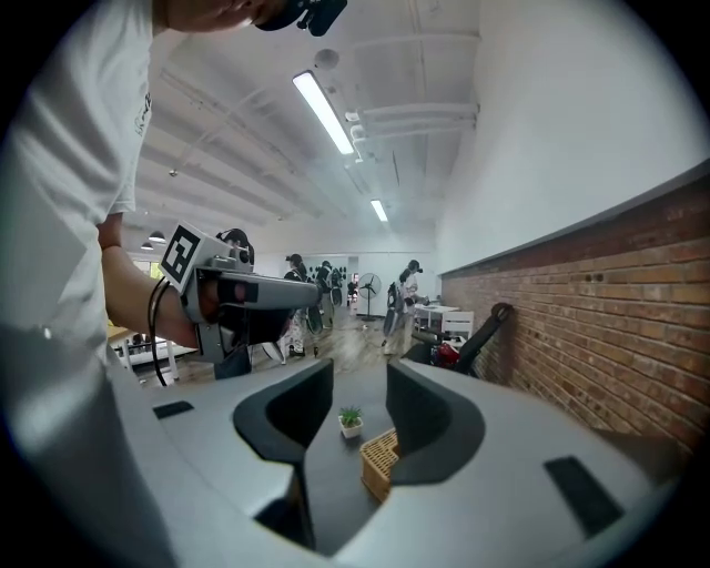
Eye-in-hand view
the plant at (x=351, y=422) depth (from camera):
0.35 metres
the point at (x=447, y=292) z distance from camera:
3.76 metres
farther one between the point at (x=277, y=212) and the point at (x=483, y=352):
the point at (x=277, y=212)
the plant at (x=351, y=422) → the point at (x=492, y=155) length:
1.92 metres
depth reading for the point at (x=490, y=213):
1.22 metres
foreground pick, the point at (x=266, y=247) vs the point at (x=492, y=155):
the point at (x=492, y=155)
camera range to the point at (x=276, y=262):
5.69 metres
